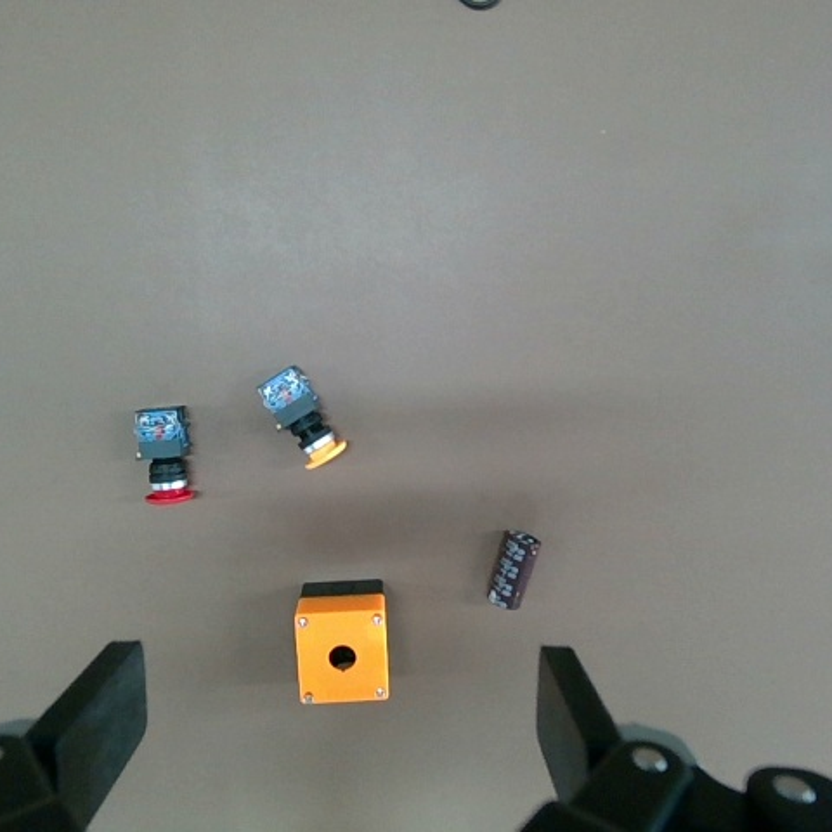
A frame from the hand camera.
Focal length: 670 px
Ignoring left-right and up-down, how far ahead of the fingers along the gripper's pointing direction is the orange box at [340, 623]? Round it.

around 14 inches

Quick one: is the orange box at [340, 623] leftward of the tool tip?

yep

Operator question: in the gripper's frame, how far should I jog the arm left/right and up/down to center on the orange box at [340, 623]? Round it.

left: 1 inch and down: 6 inches

